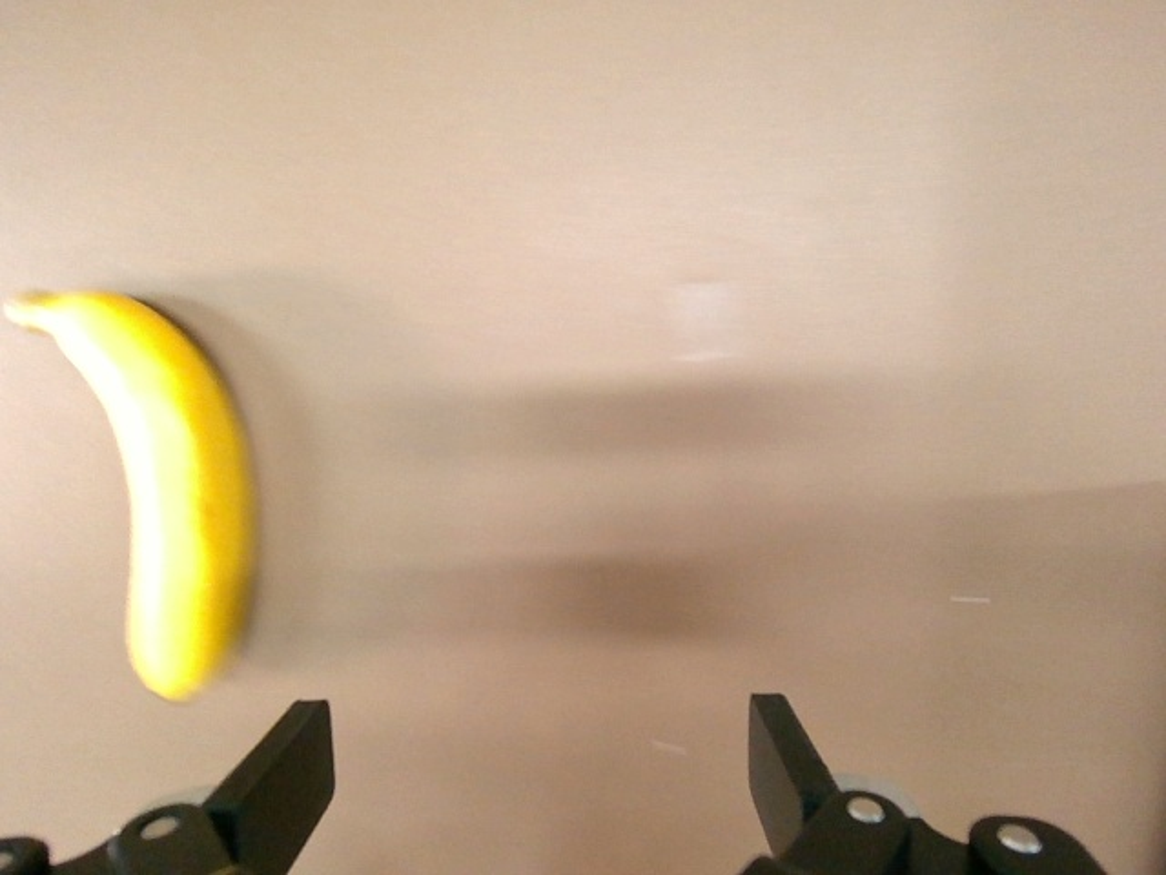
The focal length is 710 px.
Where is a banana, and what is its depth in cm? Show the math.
Pixel: (164, 396)
Endpoints: (96, 293), (227, 656)
Span in the image = sqrt((227 - 96)^2 + (656 - 293)^2) = 386 px
Actual span: about 17.3 cm
Depth = focal length * actual span / span in the image = 710 * 17.3 / 386 = 31.8 cm
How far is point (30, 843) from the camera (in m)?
0.099
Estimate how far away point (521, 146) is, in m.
0.280
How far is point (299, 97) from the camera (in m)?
0.286
